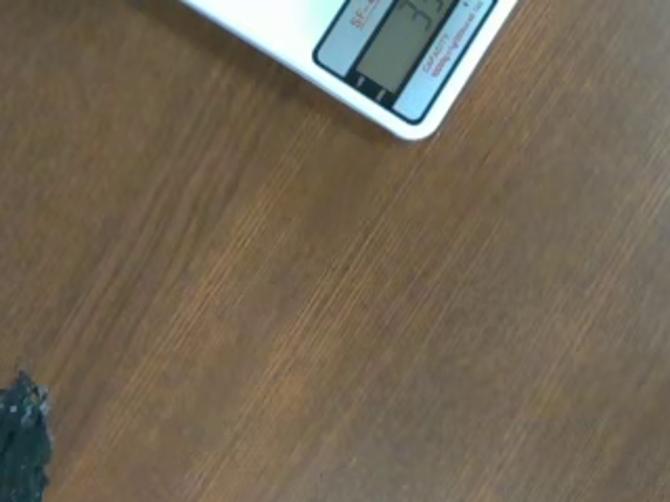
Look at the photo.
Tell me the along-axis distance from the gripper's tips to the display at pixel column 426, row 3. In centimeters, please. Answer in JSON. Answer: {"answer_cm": 23.1}
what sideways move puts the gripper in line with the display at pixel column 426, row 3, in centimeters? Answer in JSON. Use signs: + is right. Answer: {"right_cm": 2.3}
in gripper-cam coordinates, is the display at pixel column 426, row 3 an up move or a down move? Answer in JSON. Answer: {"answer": "up"}
